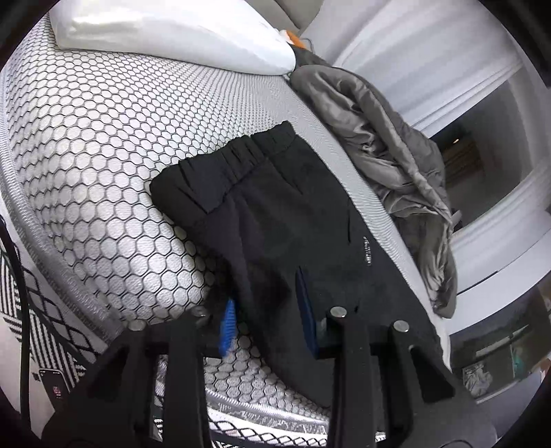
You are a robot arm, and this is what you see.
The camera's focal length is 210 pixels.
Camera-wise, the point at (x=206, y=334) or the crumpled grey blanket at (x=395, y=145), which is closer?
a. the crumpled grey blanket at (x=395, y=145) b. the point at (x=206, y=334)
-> b
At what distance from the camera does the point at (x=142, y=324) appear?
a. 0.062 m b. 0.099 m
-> a
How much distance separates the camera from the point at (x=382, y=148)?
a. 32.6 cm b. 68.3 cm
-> b
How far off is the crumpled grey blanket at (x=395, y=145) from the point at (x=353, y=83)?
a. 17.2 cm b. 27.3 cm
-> b
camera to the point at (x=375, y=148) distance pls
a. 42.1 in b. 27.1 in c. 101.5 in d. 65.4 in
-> b
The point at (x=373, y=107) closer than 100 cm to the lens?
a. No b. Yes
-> b
